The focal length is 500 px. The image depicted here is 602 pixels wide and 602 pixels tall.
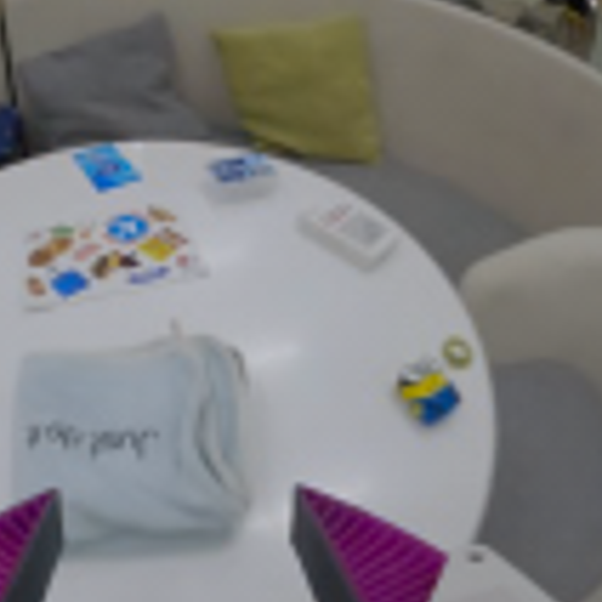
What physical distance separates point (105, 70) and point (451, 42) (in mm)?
908

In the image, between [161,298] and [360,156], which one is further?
[360,156]

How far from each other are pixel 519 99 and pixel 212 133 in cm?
85.3

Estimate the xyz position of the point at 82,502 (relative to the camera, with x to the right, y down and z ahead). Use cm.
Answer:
(-15.9, 15.5, 32.9)

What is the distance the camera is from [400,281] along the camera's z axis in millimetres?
619

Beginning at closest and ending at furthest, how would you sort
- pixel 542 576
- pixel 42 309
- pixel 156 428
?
pixel 156 428 < pixel 42 309 < pixel 542 576

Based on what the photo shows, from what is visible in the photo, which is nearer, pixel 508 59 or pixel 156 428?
pixel 156 428

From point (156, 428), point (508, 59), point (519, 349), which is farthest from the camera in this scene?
point (508, 59)

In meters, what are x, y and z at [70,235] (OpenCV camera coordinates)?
(-0.292, -0.087, 0.588)

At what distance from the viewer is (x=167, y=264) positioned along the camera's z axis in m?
0.576

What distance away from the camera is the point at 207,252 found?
60.0cm

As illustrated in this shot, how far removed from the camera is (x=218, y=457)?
37.4 cm

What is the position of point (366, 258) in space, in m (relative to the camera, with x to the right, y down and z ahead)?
(0.083, -0.052, 0.614)

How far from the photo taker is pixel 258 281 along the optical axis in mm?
580

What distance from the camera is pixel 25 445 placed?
36.3 centimetres

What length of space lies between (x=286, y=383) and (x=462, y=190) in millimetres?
1067

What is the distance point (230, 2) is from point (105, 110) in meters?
0.473

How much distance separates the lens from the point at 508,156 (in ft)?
4.027

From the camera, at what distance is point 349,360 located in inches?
20.47

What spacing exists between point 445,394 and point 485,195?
3.301 ft

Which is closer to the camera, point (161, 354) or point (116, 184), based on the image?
point (161, 354)

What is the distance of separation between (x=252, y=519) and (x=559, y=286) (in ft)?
2.203

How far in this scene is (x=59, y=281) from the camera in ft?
1.739
